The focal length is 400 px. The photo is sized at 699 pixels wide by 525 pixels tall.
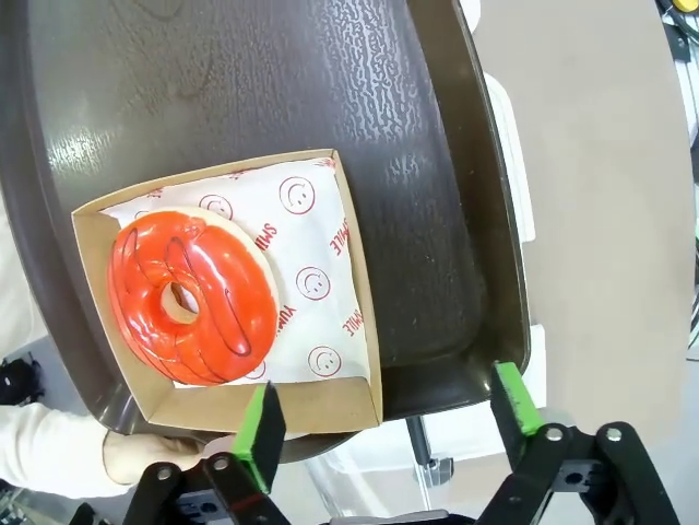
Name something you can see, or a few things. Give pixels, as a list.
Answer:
- brown cardboard box (329,399)
- dark brown plastic tray (329,100)

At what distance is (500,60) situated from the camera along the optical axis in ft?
1.129

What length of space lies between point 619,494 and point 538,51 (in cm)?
40.5

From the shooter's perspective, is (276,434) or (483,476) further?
(483,476)

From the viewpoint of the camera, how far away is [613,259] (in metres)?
0.389

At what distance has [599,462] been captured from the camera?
0.273 feet

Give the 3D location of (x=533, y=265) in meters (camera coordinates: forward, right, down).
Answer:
(0.405, 0.205, -0.003)

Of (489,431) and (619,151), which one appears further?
(489,431)

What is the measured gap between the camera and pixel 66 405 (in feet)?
6.369

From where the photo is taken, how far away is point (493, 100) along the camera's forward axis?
339mm

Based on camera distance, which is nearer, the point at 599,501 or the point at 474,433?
the point at 599,501

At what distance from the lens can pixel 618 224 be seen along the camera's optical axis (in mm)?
376

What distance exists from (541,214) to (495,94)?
137 mm

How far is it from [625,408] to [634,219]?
0.277 m

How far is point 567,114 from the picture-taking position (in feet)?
1.147

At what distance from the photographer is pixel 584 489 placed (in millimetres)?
88

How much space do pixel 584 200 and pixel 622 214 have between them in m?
0.054

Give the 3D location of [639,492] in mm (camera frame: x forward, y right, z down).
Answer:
(64, 69, 53)
